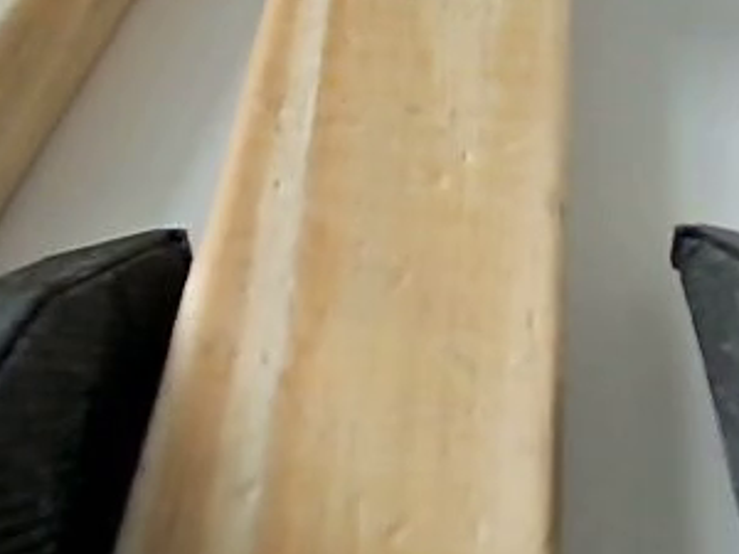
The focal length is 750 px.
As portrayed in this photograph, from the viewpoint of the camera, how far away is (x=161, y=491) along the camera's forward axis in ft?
0.24

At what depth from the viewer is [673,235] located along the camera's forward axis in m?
0.10

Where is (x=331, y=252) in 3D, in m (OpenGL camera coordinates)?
(-0.004, 0.003, -0.082)

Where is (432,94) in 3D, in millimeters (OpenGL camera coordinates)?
(7, 22, -88)

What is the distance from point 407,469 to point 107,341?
0.03 m

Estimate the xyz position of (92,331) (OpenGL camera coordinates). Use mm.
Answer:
(-27, -5, -78)

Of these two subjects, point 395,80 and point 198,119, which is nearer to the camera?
point 395,80

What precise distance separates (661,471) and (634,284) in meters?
0.02

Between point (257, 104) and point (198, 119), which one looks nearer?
point (257, 104)

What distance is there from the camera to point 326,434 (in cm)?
7.6

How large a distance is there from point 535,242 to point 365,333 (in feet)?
0.07

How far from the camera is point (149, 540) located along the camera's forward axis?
0.07 m

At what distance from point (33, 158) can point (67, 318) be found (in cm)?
4.1

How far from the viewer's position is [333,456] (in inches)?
2.96

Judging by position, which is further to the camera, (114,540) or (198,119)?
(198,119)

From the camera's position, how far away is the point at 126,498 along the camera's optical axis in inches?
3.00

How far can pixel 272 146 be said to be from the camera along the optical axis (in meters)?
0.09

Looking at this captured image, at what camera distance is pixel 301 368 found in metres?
0.08

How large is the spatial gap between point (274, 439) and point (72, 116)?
6.1 cm

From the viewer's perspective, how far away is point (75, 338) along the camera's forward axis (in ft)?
0.25

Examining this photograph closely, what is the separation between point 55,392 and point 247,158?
0.101 feet
